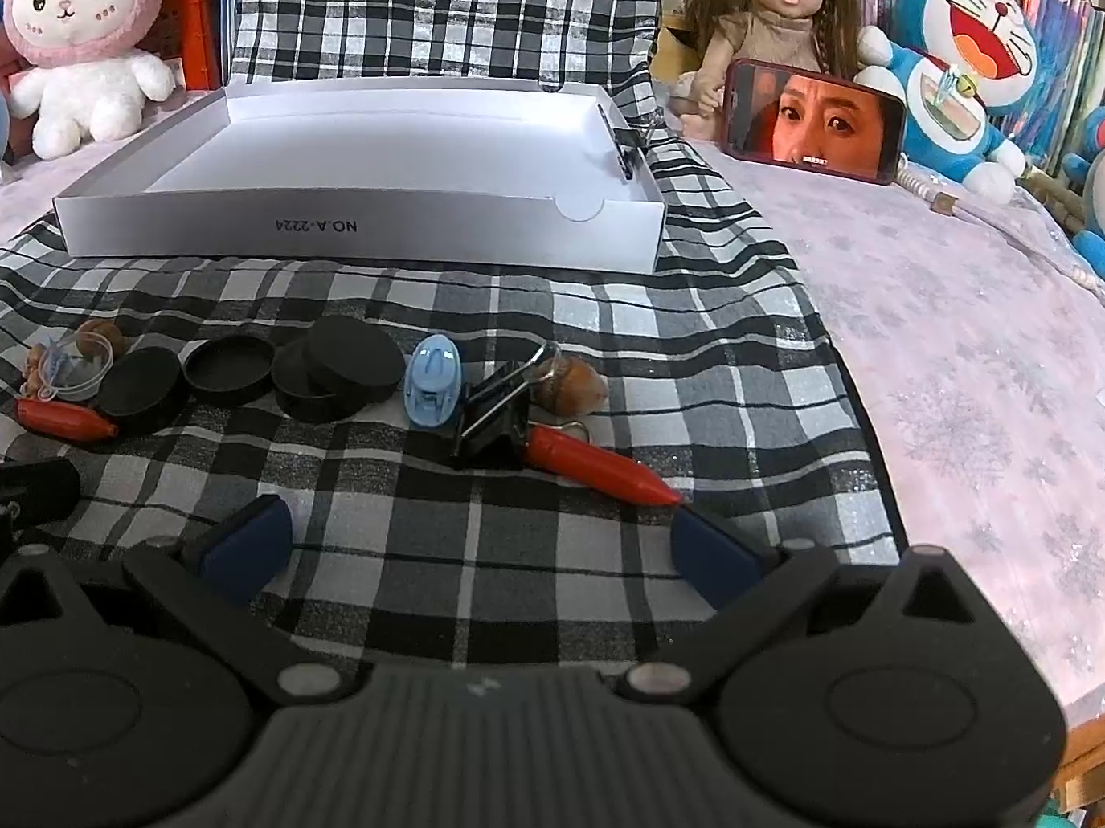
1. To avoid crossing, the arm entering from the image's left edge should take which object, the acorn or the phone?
the acorn
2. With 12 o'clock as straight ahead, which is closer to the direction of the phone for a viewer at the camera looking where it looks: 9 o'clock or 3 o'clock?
3 o'clock
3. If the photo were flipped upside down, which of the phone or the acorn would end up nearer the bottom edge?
the phone
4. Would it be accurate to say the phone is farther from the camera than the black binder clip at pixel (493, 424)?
yes
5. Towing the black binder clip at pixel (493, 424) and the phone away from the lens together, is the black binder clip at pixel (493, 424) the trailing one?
yes
